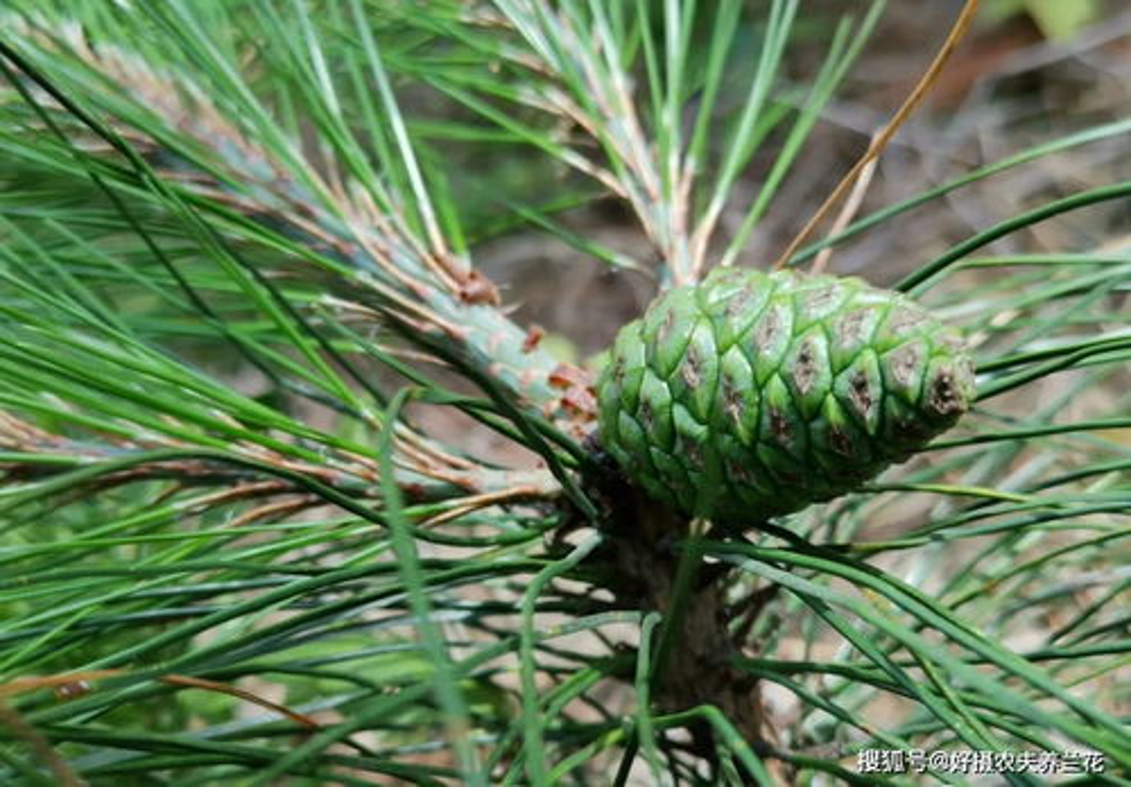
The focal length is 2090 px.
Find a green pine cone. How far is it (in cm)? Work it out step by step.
Position in the image: (774, 390)
Endpoints: (602, 417), (969, 362)
Size in the image = √((969 - 602)² + (417 - 362)²) = 371 px
True size ≈ 5.2 cm
Distance from the camera = focal length · true size / size in the image = 2090 · 5.2 / 371 = 29.3 cm
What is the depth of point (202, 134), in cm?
37.5
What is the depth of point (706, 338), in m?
0.299
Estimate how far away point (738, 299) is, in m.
0.300
